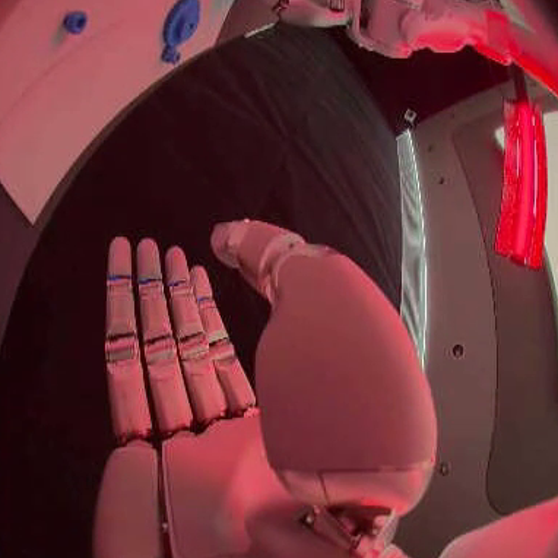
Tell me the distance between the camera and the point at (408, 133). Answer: ~1.96 metres.
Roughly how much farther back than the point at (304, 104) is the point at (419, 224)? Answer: ~0.52 metres.
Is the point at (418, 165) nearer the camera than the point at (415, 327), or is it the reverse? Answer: The point at (415, 327).
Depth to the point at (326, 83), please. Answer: ~1.26 metres.
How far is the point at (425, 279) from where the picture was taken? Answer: ~1.34 metres.
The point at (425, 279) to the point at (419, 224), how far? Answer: ~0.45 metres.
